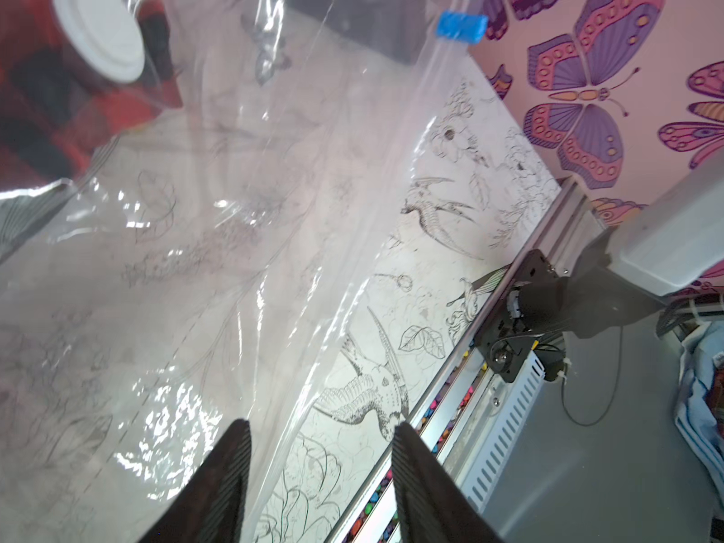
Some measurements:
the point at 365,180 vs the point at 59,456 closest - The point at 59,456.
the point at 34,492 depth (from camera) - 18.4 cm.
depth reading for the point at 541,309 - 41.1 cm.
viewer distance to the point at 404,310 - 36.6 cm.
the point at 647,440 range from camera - 53.1 cm.
